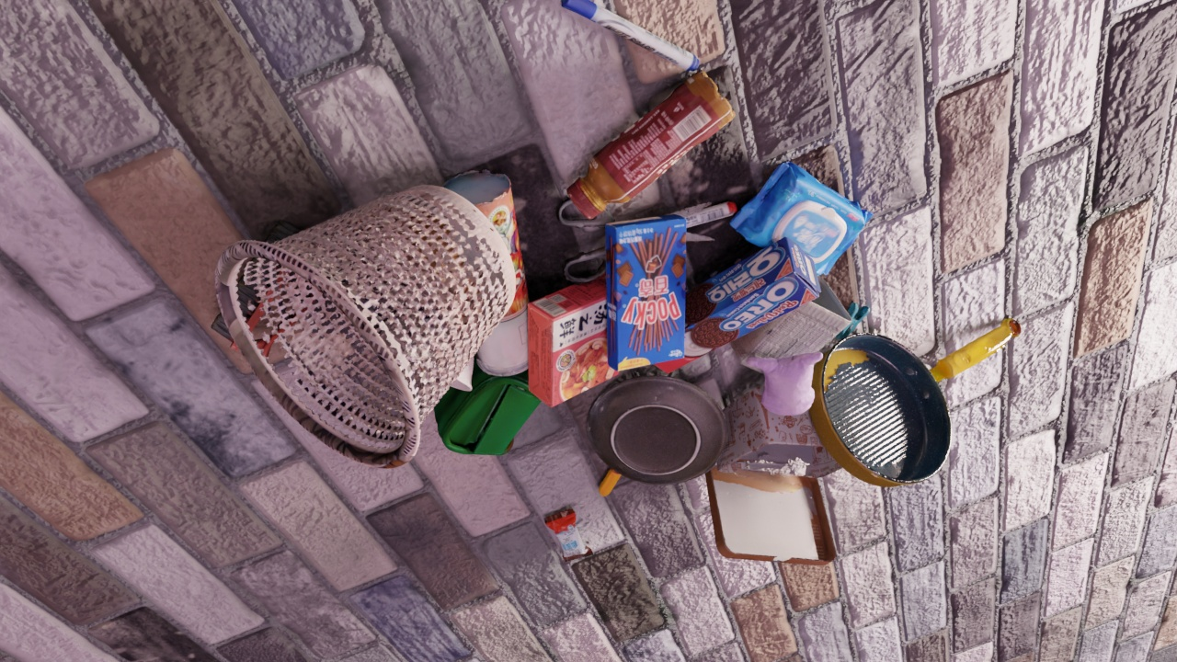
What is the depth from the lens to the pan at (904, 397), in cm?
108.3
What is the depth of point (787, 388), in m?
0.959
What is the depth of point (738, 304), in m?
0.914
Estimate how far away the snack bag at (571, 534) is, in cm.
119.9
